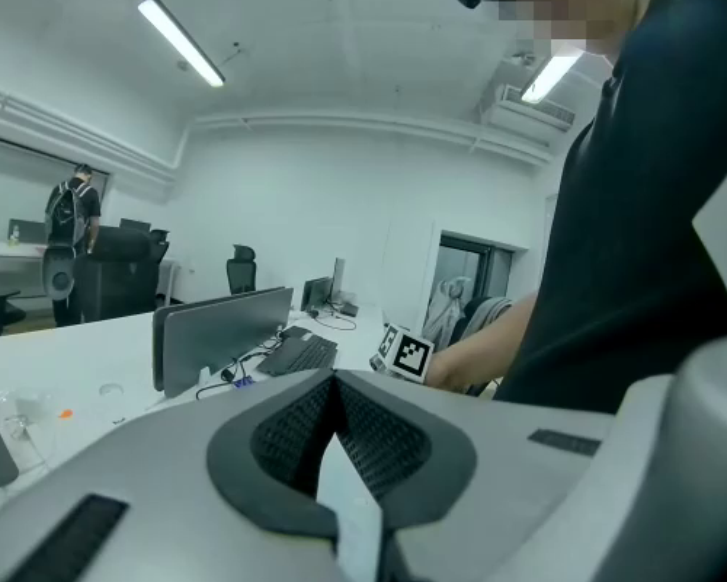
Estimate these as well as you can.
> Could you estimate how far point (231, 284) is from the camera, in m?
1.904 m
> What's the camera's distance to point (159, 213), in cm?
257.3 cm
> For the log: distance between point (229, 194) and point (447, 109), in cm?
321.7 cm
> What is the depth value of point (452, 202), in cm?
247.1 cm
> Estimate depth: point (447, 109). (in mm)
2228 mm
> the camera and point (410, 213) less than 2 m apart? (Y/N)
N
